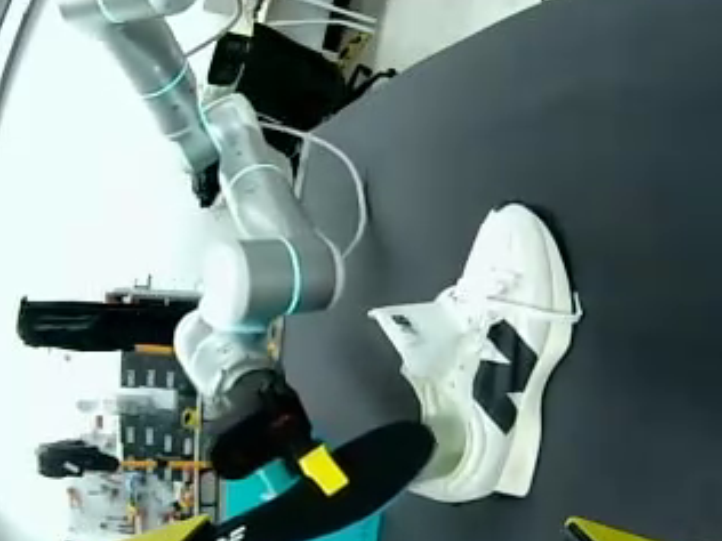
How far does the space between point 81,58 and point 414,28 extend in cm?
236.1

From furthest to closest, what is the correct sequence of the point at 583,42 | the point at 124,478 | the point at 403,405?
the point at 124,478, the point at 403,405, the point at 583,42

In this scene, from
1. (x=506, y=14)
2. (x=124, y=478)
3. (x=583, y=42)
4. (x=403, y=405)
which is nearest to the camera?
(x=583, y=42)

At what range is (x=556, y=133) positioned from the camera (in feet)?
1.500

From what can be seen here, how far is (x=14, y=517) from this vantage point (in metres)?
2.724

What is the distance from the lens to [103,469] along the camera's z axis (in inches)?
93.28

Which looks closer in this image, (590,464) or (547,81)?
(590,464)

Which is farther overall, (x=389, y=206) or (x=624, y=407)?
(x=389, y=206)

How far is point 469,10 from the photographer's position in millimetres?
2008

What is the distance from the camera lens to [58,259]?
290.4 cm

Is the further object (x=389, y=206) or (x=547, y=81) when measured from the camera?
(x=389, y=206)

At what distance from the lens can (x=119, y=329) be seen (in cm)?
233.4

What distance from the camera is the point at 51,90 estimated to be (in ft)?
9.192

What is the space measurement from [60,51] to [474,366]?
12.391 ft

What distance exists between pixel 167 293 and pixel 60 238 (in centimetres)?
94.8

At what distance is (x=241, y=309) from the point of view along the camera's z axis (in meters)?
0.533

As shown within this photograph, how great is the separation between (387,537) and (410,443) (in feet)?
1.099

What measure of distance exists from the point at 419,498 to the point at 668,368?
38.5 centimetres

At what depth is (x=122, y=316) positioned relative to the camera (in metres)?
2.369

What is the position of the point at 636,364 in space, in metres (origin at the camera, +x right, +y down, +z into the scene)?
(0.221, 0.069, 0.337)

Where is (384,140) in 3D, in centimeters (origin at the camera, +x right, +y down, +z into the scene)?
(3.9, -22.7, 81.6)

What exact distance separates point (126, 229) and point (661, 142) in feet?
10.949

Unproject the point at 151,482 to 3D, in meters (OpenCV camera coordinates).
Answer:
(-1.628, 1.553, 3.177)
